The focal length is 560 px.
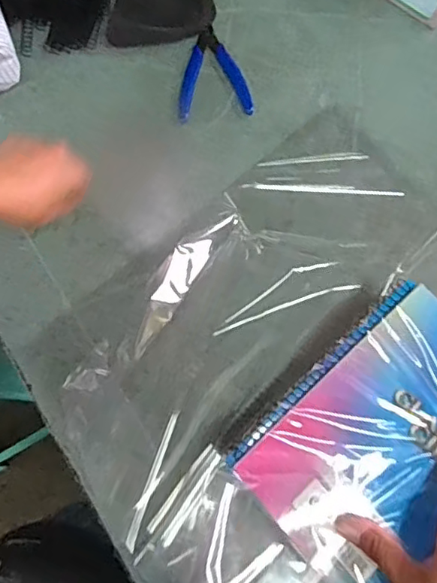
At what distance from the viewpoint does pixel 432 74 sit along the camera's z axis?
1.829 feet

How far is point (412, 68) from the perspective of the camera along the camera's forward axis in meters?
0.56

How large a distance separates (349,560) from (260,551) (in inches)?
3.27

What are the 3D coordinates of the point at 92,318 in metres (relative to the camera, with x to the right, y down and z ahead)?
(-0.112, 0.021, 0.502)

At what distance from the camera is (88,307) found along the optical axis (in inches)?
19.86

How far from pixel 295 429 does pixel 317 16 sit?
422 mm

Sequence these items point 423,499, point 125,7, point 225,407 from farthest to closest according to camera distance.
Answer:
point 125,7
point 225,407
point 423,499

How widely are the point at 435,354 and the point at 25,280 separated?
1.154 ft

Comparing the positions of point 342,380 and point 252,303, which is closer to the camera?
point 342,380

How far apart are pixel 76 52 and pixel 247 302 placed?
322mm

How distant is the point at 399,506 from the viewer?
425 millimetres

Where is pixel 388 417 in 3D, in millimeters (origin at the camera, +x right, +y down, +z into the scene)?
(122, 87, 436)

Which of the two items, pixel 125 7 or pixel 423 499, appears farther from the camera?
pixel 125 7

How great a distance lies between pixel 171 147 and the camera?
0.54m

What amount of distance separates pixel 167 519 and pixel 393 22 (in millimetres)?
525

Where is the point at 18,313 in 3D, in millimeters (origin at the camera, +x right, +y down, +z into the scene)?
(-180, 17, 502)

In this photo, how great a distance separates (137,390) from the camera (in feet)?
1.60

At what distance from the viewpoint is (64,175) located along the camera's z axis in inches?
16.89

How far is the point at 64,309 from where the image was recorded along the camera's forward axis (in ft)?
1.65

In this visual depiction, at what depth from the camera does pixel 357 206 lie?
0.53 m

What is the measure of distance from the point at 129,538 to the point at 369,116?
0.43 meters

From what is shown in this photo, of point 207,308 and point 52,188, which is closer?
point 52,188

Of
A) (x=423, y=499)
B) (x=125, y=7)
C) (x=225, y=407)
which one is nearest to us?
(x=423, y=499)
